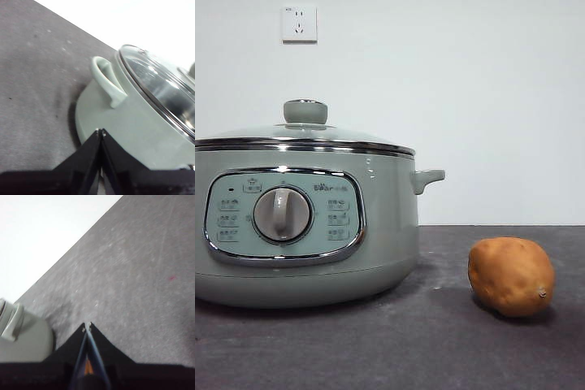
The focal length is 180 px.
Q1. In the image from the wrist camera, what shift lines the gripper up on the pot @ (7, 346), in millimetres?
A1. Left by 135 mm / down by 126 mm

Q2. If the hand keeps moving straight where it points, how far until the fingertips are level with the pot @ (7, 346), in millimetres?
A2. 143 mm

